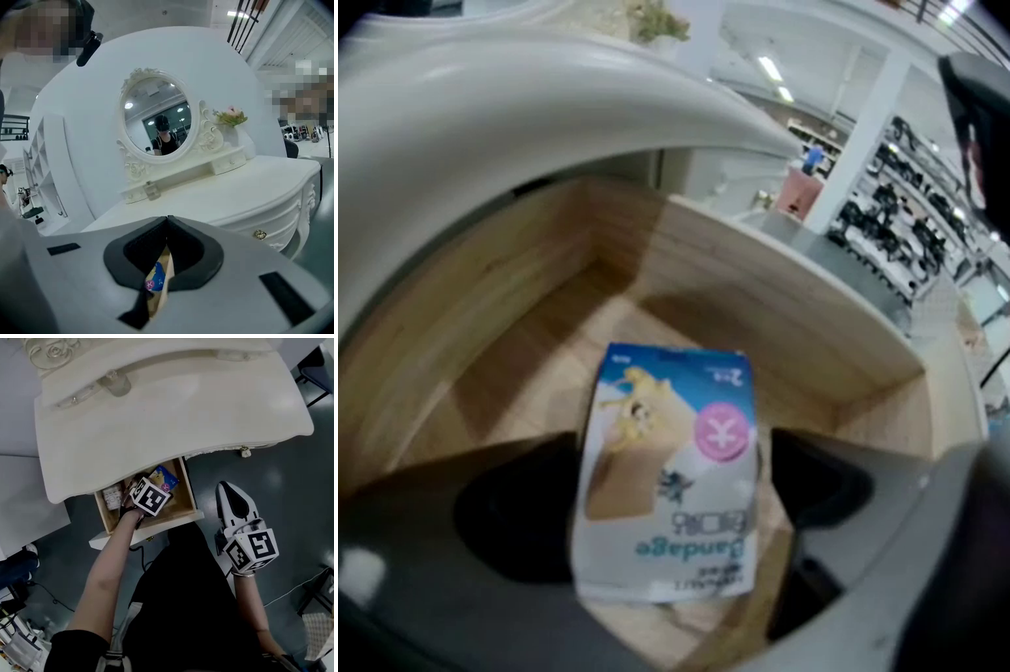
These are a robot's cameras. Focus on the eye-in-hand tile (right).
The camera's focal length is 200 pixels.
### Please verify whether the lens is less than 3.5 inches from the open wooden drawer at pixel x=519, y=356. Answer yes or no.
No

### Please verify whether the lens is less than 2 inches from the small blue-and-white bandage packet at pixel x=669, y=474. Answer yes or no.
No

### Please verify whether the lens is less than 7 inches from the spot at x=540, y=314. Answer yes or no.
Yes

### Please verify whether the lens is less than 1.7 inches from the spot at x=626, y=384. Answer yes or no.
No

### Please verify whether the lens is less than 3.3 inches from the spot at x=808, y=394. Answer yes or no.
No

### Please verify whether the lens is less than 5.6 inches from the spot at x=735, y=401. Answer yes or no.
Yes

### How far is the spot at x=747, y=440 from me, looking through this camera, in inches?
About 3.3 inches

